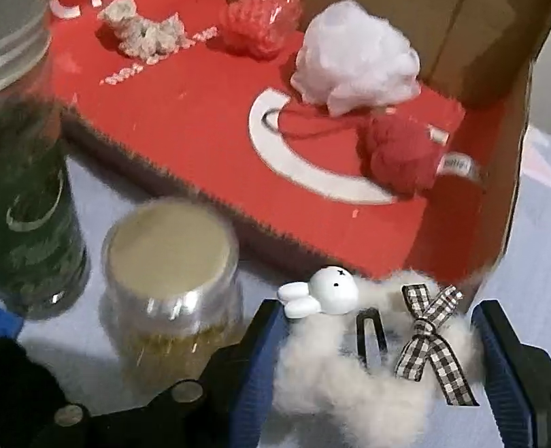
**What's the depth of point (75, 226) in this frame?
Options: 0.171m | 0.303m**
0.171m

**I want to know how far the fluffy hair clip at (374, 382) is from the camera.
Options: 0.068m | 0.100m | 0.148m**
0.100m

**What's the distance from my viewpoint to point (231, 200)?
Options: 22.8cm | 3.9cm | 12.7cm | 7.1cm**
22.8cm

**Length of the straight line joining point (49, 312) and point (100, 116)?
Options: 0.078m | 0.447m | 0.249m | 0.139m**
0.139m

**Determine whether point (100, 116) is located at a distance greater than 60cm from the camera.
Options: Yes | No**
No

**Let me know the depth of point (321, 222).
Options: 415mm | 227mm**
227mm

